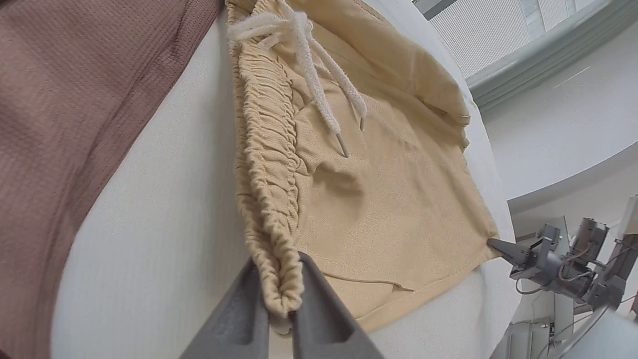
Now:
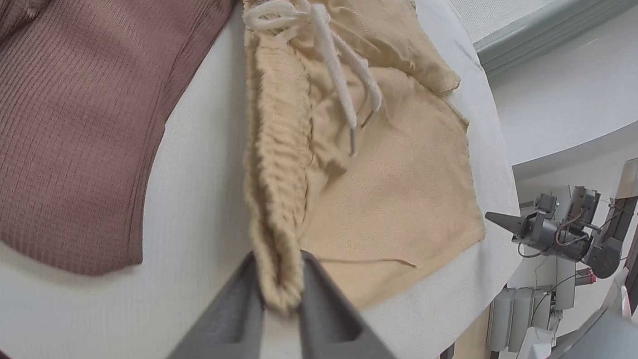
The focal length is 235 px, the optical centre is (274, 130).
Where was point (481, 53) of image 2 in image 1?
[472, 89]
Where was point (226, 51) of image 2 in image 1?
[178, 115]
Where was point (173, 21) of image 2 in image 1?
[101, 75]
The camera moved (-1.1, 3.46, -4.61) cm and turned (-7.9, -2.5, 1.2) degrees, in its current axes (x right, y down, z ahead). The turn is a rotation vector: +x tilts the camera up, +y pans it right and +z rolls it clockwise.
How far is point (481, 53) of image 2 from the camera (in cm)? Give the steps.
Match in image 1: (472, 89)
Lens distortion: too large to triangulate
Depth by eye ≈ 133.4 cm
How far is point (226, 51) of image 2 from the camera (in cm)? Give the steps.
Match in image 1: (178, 115)
Lens distortion: small
Without the rotation = (178, 115) rotated by (7.9, 2.5, -1.2) degrees = (188, 84)
Parallax in x = 188 - 226 = -38 px
Pixels from centre = 188 - 274 = -86 px
Depth = (focal length · move right - pixels from centre · move ahead) / parallax = (235 · (-1.1) - (-86) · (-4.61)) / (-38) = (-258.5 - 396.46) / (-38) = -654.96 / (-38) = 17.2 cm
